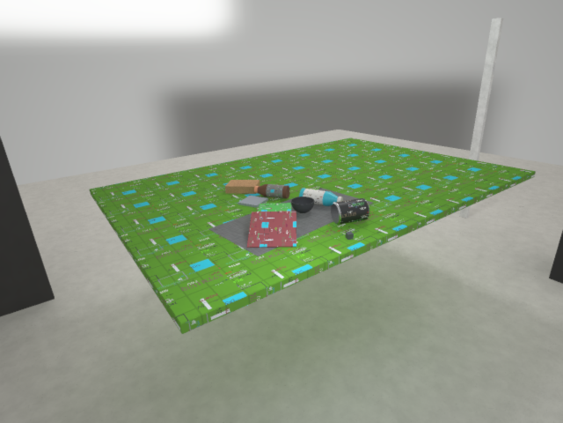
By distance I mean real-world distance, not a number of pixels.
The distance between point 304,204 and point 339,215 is 21 centimeters.
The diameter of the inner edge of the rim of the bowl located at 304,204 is 8 centimeters.
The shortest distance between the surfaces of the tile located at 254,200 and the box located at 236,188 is 4 centimeters.
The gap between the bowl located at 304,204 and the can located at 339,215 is 8 centimeters.
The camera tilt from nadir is 68°.
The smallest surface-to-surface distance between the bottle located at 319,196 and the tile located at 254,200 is 13 centimeters.
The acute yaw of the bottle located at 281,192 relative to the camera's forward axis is 70°.
